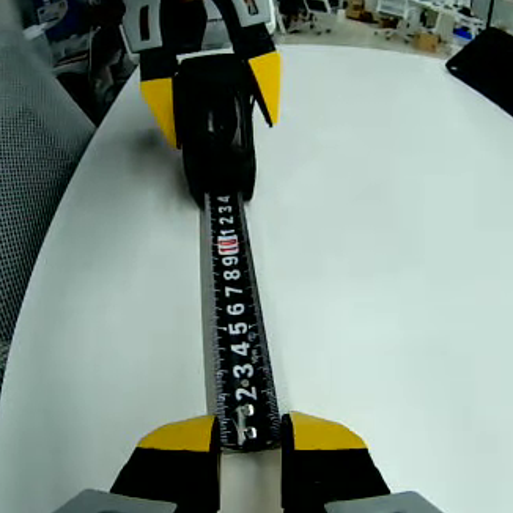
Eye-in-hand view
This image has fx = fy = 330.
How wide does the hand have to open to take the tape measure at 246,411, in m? 0.02 m.
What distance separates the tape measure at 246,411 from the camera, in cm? 11 cm.
